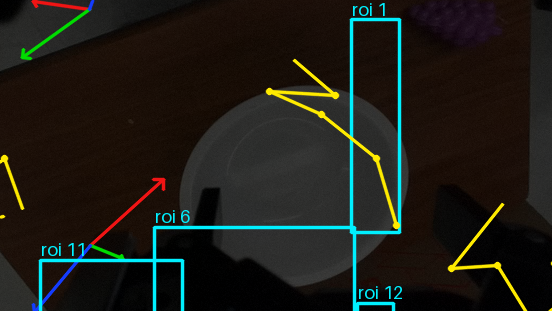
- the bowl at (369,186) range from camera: 410 millimeters
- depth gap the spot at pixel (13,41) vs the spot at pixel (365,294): 946 millimeters
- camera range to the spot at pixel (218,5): 360 millimeters
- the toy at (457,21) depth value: 363 millimeters
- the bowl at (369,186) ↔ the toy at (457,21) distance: 175 millimeters
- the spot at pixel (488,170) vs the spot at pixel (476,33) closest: the spot at pixel (476,33)
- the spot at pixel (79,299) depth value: 89 millimeters
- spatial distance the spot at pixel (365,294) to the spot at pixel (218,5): 322 millimeters
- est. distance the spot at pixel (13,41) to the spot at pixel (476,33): 1138 millimeters
